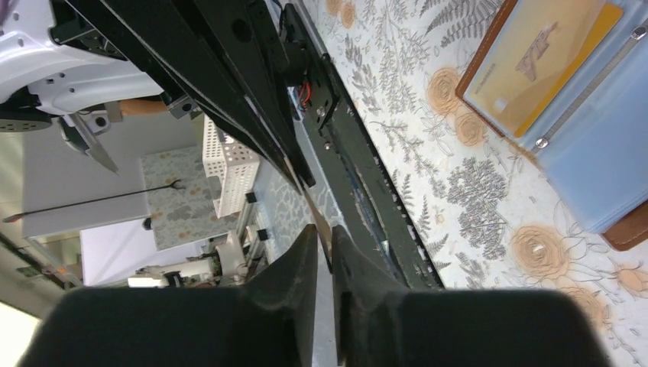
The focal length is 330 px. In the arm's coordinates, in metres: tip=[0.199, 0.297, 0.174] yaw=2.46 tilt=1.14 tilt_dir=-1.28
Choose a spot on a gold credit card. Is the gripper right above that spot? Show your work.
Gold credit card: pixel (554, 30)
Going straight down, the gripper lands at: (541, 173)
Offset right in the image ≈ -0.004 m
Offset up in the image ≈ 0.089 m
Image right, in the arm's axes = (cos(yaw), sin(yaw)) = (cos(2.46), sin(2.46)) = (-0.777, 0.630)
Image up, in the arm's axes = (-sin(yaw), cos(yaw)) = (-0.630, -0.777)
Move = offset right · image right + offset up · image up = -0.004 · (-0.777, 0.630) + 0.089 · (-0.630, -0.777) = (-0.053, -0.072) m
New position = tip + move = (0.199, 0.297) + (-0.053, -0.072) = (0.146, 0.225) m
Length of the move = √((-0.053)² + (-0.072)²) = 0.089 m
Lined up (within 0.02 m)? 0.089 ≥ 0.02, so no
